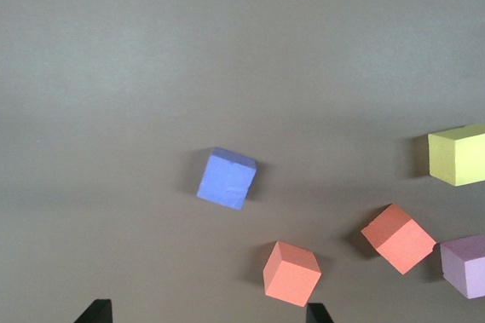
**Question:** In a mirrored, selfie-style preview of this shot, which way from the yellow foam cube at pixel (464, 152) is the blue block at pixel (230, 171): left or right?
a: left
b: right
**Answer:** b

**Question:** If the yellow foam cube at pixel (464, 152) is the target, which direction of camera turn would worsen the aim, right or left?
a: right
b: left
**Answer:** b

**Question:** Seen from the camera, is the motion right or left when the hand shifts sideways from where the orange cube at pixel (292, 272) is to where the purple block at pixel (470, 258) is?
a: left
b: right
**Answer:** b

**Question:** Would a small move of the gripper to the camera's right take it farther from the purple block at pixel (470, 258)?
a: yes
b: no
**Answer:** b

